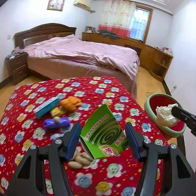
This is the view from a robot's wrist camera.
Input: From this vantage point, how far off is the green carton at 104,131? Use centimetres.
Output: Looks like 11.2 centimetres.
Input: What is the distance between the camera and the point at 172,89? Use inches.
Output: Looks like 55.0 inches.
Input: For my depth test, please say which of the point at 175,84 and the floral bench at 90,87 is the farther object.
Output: The point at 175,84 is deeper.
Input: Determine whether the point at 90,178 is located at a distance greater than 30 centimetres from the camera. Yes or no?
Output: No
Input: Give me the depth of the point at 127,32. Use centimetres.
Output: Approximately 256.5 centimetres.
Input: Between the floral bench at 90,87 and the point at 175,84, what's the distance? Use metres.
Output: I'd say 1.768 metres.
